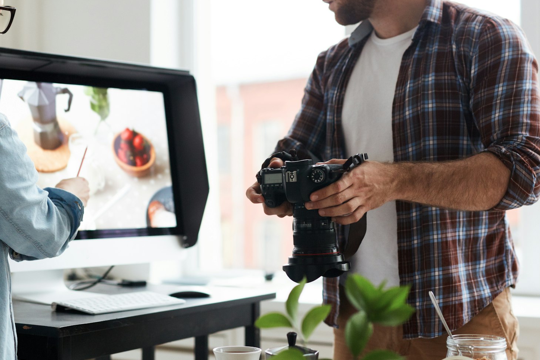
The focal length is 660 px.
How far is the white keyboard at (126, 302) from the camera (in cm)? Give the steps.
Opposite edges: (53, 307), (172, 296)
Physical size ~ 26.9 cm
Size in pixels = sqrt((172 - 53)**2 + (307 - 296)**2) = 120 px
Distance = focal length * physical size / size in pixels = 660 * 26.9 / 120 = 147.9 cm
